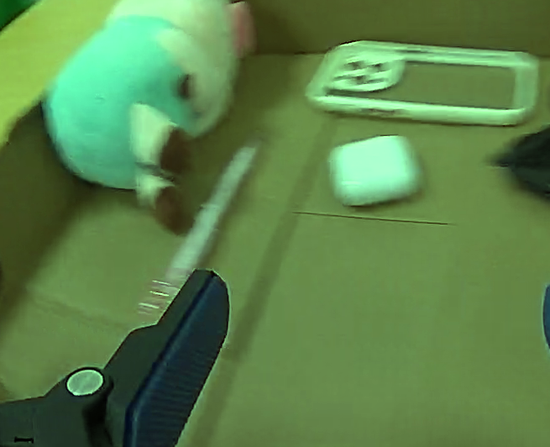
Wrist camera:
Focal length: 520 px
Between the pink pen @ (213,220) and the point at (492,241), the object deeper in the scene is the pink pen @ (213,220).
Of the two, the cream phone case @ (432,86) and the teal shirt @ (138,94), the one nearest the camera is the teal shirt.
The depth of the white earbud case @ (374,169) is 282 mm.
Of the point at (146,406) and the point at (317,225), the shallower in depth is the point at (146,406).
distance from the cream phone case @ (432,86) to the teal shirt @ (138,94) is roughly 201 mm
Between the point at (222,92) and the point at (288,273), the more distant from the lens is the point at (222,92).
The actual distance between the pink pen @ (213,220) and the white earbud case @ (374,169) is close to 101 mm.
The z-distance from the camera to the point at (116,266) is 308 mm.
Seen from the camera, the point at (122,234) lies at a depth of 325 mm.
